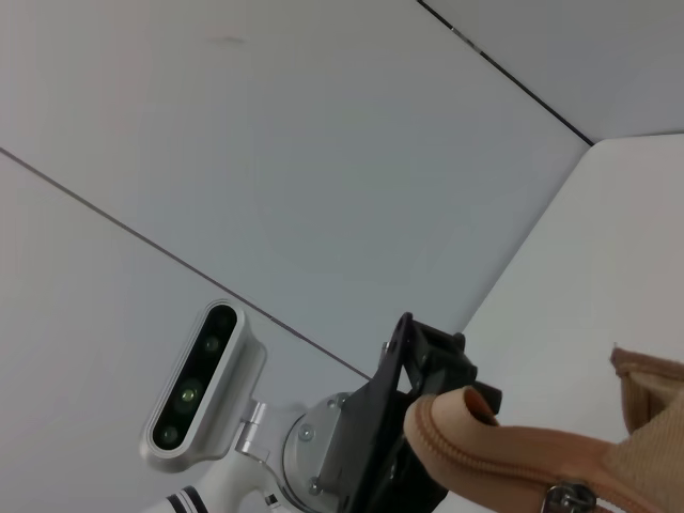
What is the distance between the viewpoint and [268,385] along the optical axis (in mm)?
774

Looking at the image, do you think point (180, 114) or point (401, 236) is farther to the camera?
point (401, 236)

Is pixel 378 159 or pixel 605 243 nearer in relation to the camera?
pixel 605 243

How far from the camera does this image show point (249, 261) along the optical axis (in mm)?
743

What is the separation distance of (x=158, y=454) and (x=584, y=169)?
628mm

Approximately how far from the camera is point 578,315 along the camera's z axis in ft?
2.08

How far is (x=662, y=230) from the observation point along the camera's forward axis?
1.968 feet

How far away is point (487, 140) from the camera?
786mm

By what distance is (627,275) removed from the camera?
0.60 metres

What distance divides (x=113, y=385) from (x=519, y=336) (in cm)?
45.3

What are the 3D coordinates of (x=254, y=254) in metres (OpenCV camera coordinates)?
(-0.108, -0.004, 0.744)

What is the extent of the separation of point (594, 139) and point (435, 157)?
0.20 metres

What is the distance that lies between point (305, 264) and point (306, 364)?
0.12m

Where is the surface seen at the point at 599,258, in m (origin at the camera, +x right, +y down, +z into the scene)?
(0.252, 0.000, 0.658)

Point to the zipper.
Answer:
(513,454)

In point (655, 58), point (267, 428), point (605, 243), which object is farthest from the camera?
point (605, 243)

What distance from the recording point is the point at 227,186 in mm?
725

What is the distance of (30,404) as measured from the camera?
2.347 ft
